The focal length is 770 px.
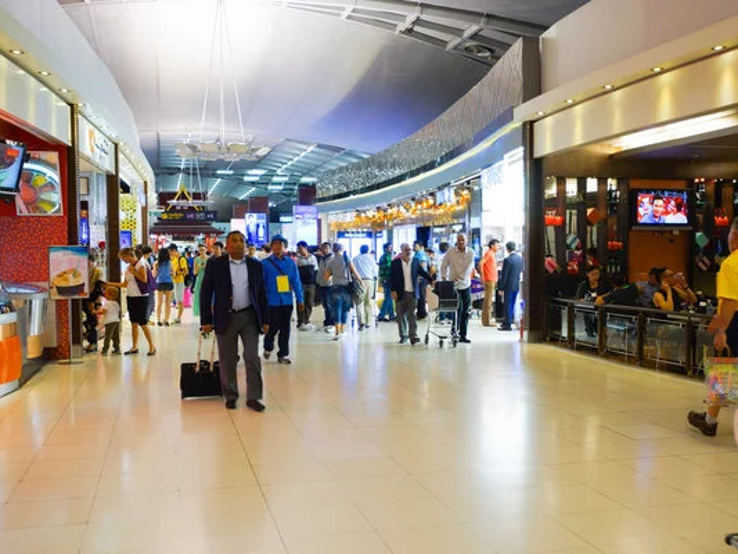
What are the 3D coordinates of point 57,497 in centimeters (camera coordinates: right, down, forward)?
(-169, 120, 417)

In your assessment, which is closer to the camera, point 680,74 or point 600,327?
point 680,74

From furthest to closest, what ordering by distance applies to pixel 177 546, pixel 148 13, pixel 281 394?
pixel 148 13 → pixel 281 394 → pixel 177 546

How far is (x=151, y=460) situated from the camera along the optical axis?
194 inches

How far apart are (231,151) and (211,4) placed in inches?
129

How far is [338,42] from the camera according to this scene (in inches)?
747

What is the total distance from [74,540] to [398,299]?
7908 millimetres

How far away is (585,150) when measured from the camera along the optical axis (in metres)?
11.7

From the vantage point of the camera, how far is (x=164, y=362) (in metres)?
9.57

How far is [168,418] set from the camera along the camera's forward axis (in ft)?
20.3

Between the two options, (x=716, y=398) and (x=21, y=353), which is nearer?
(x=716, y=398)

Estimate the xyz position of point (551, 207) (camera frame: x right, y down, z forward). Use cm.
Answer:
(276, -106, 1171)

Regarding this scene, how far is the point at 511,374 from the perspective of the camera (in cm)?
841

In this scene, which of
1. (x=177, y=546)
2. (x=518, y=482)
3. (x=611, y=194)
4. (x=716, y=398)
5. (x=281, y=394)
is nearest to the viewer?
(x=177, y=546)

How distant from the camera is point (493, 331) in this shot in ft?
43.0

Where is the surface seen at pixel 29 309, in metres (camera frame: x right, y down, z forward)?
(-3.88, 0.37, 8.77)

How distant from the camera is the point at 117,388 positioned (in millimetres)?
7665

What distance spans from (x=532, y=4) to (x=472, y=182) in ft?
12.3

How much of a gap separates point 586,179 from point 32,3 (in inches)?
314

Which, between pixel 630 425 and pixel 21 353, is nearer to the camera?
pixel 630 425

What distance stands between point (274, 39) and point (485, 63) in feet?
19.1

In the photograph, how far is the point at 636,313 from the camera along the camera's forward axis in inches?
354

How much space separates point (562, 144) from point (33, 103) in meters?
6.67
